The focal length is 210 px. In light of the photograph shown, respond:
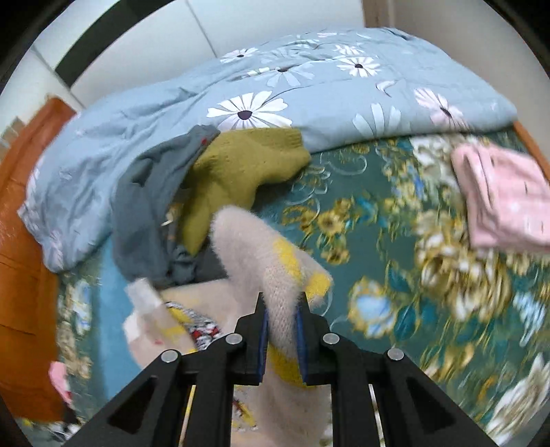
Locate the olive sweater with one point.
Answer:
(237, 172)

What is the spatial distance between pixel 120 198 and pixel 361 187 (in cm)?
40.0

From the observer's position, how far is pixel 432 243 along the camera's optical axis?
0.276 m

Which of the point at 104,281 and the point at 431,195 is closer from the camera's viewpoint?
the point at 431,195

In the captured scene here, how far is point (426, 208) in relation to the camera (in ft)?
0.973

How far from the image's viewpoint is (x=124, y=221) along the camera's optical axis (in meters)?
0.253

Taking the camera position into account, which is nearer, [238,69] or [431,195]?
[431,195]

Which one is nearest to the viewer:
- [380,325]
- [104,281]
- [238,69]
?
[380,325]

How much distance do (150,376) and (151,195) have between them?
0.287 metres

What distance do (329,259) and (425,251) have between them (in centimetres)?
16.2

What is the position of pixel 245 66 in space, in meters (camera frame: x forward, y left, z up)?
(0.560, 0.106, 0.606)

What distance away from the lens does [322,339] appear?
0.078 metres

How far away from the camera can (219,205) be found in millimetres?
335

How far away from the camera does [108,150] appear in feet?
1.552

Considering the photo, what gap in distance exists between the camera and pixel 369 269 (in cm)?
29.6

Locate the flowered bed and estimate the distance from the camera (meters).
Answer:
(395,261), 0.287 meters

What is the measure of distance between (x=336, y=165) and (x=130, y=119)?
0.686m

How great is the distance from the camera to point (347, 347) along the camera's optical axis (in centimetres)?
7.2

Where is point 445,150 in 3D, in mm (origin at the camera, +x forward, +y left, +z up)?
(316, -366, 189)
